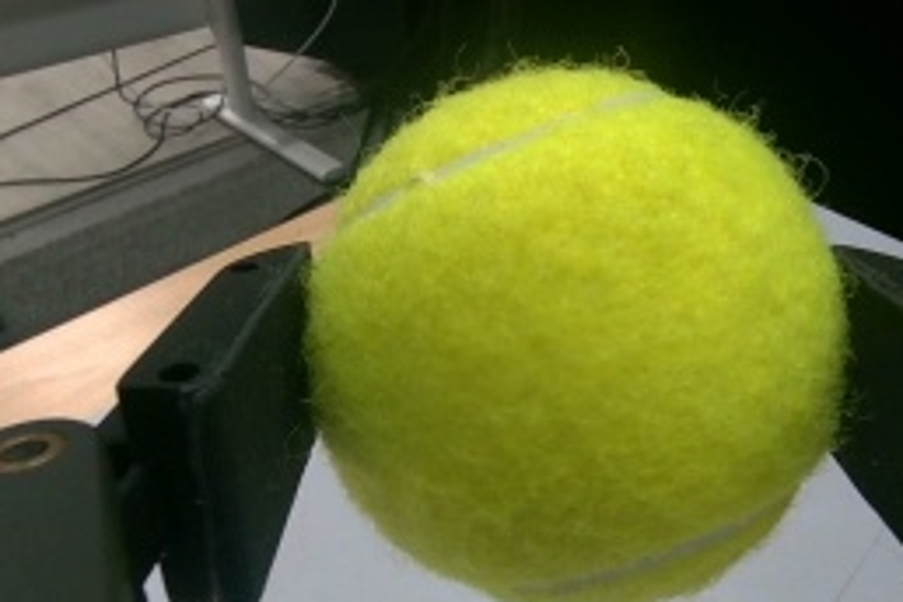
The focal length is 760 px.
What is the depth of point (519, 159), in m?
0.084
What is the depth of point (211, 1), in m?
1.740
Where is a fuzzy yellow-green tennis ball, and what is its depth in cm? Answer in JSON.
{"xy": [575, 330], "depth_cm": 8.1}
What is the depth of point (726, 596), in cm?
30.8
